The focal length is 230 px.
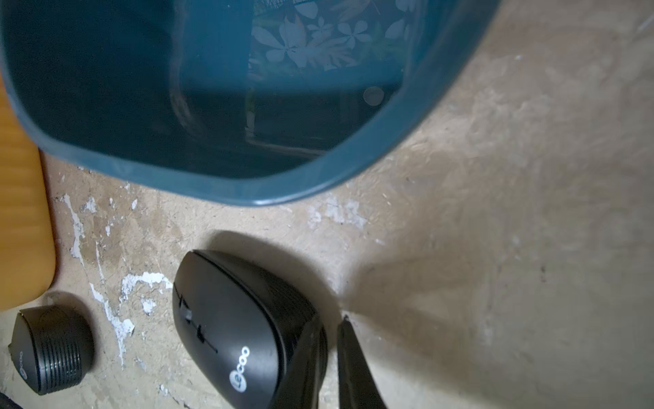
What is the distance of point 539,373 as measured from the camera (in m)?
0.088

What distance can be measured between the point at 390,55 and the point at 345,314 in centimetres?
11.2

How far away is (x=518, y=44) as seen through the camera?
8.4cm

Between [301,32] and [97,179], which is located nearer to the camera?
[301,32]

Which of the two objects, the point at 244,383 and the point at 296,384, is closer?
the point at 296,384

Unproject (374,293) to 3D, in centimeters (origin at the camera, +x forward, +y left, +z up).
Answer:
(10.8, -2.3, -3.9)

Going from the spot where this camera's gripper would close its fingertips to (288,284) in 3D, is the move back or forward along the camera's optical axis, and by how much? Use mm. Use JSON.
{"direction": "forward", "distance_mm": 23}

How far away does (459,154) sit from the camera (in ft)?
0.303

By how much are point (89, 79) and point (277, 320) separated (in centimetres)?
12.6

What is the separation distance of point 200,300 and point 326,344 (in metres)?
0.070

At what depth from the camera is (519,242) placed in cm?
8.7

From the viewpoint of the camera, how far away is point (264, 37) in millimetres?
117

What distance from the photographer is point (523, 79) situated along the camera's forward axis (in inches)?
3.32

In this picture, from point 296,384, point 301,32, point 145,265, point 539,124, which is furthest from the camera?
point 145,265

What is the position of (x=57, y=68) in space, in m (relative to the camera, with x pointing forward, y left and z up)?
(0.090, 0.105, 0.049)

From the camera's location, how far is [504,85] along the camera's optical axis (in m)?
0.086

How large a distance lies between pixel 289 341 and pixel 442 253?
0.073 meters

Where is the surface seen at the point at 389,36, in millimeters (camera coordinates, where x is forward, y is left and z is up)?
(97, -27, 66)

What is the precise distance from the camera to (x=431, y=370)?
10.1 cm

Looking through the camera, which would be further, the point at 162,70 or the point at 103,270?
the point at 103,270

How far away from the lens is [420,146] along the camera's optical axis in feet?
0.319

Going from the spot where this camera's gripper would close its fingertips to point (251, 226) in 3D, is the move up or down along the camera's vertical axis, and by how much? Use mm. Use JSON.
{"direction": "up", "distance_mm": 38}

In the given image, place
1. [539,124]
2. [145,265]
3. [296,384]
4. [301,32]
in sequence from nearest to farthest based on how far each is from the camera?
[296,384], [539,124], [301,32], [145,265]

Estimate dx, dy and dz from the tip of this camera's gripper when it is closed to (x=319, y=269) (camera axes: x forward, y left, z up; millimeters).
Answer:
(22, 3, 19)

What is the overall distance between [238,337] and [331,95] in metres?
0.109

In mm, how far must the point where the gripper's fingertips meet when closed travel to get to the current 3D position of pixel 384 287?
33

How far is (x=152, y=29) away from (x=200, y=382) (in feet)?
0.655
